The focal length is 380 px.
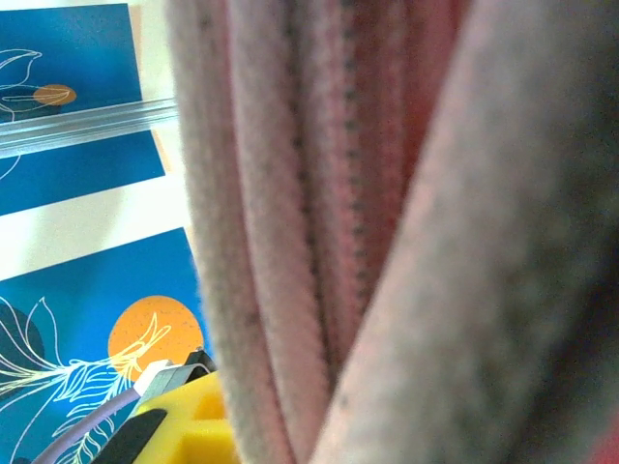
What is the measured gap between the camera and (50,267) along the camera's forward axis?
653 mm

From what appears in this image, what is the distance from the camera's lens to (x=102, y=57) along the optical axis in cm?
56.8

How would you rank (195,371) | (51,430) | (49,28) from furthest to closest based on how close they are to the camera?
(51,430) → (49,28) → (195,371)

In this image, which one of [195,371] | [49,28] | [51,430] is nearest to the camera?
[195,371]

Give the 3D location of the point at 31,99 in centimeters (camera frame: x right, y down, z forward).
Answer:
(-44.5, -21.5, 60.6)

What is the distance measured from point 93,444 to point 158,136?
0.557 meters

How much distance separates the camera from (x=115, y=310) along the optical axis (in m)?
0.673

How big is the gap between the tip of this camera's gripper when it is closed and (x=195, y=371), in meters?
0.096

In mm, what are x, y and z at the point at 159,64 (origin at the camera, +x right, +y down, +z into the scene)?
(-248, -280, 629)

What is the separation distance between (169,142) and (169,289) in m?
0.292

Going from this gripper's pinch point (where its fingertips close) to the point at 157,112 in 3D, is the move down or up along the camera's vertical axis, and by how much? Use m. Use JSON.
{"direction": "up", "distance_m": 0.269}

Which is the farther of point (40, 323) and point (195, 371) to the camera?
point (40, 323)

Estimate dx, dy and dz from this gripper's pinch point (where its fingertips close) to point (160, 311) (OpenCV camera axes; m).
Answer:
(-0.273, 0.113, 0.603)

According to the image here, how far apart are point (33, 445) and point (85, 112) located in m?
0.563

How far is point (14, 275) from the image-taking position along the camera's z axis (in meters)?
0.634

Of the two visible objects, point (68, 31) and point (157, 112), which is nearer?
point (68, 31)

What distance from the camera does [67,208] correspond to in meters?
0.679

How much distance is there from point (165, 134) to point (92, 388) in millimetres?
483

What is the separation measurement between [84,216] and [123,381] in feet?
0.994

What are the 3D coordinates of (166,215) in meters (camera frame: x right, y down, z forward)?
(-0.272, -0.033, 0.734)

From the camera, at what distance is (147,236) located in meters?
0.715

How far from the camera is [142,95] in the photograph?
2.294ft

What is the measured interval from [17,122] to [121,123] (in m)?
0.162

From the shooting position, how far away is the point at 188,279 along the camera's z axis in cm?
72.4

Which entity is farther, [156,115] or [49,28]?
[156,115]

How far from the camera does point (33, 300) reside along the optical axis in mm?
635
